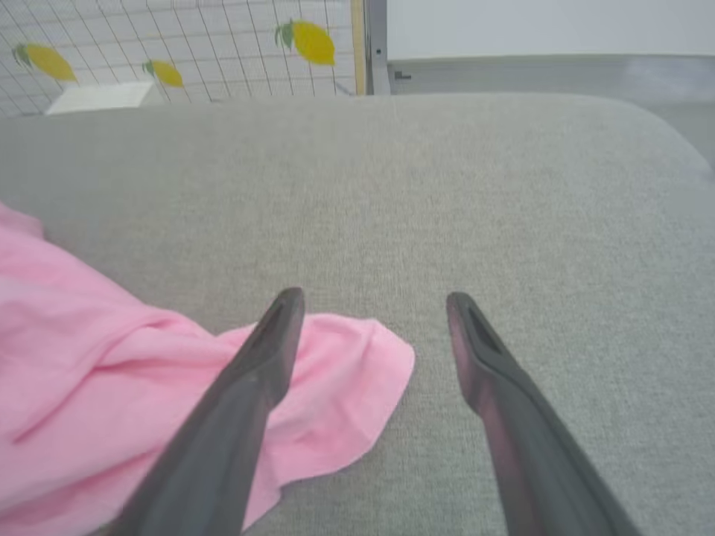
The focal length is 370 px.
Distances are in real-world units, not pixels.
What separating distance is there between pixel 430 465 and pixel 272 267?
0.14 m

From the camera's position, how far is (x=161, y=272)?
0.23 m

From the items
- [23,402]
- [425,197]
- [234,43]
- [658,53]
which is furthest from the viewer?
[658,53]

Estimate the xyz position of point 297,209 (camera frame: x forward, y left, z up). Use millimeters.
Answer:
(253, 41, 40)

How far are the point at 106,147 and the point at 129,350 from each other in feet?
0.78

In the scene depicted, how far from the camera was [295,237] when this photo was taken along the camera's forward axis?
23.9cm

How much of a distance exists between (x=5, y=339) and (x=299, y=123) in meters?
0.25

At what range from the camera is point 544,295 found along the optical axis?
0.693ft

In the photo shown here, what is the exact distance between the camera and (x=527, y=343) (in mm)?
195

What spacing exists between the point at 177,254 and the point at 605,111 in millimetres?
383

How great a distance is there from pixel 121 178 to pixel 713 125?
3.889 feet

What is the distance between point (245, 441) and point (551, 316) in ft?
0.61

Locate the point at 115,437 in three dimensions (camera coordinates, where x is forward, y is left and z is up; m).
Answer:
(0.146, 0.097, -0.068)

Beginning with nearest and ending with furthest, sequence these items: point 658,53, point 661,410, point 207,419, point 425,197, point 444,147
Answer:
point 207,419
point 661,410
point 425,197
point 444,147
point 658,53

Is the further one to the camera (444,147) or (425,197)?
(444,147)

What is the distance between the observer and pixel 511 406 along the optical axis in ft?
0.24

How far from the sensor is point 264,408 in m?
0.08

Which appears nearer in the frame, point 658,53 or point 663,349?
point 663,349

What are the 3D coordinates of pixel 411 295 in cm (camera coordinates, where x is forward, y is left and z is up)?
(21.2, -3.1, -1.6)

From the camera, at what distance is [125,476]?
0.486 ft

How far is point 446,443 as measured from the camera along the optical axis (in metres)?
0.17

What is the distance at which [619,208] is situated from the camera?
250 mm
